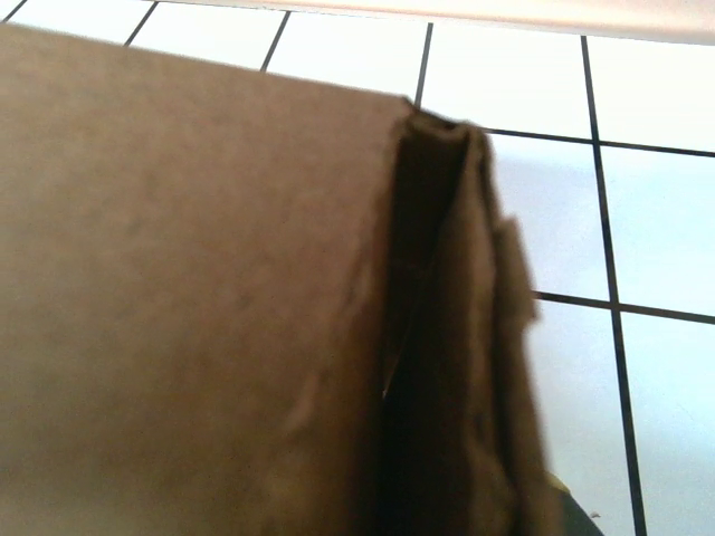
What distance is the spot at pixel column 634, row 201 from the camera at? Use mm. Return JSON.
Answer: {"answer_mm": 219}
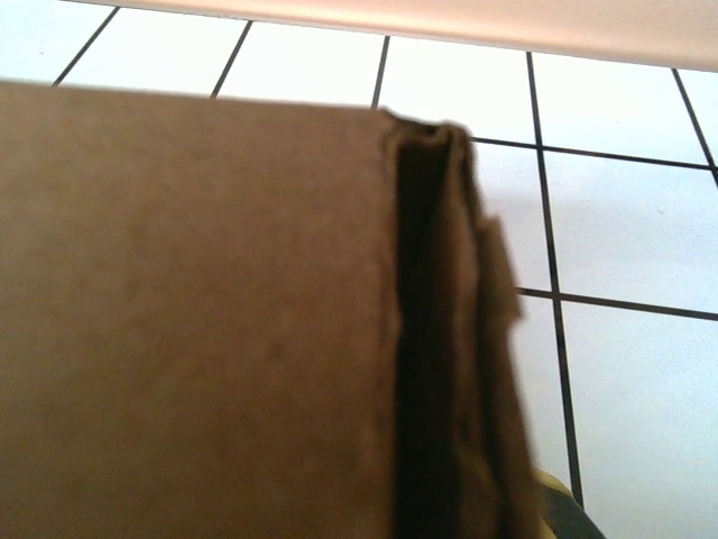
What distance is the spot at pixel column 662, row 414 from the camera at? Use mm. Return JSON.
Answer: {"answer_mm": 178}
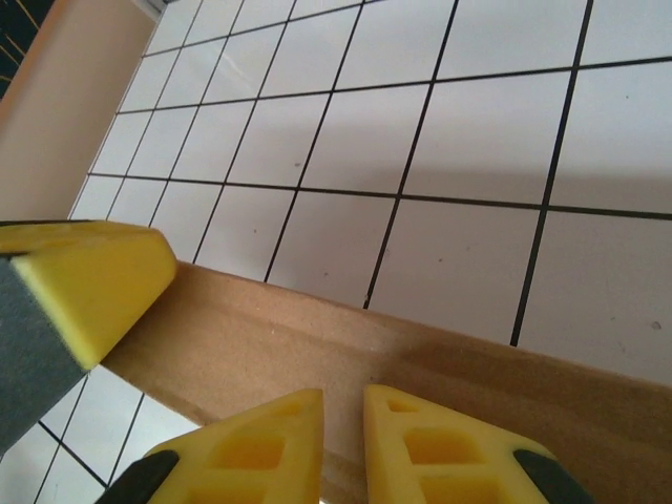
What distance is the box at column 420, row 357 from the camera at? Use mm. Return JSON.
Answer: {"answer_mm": 94}
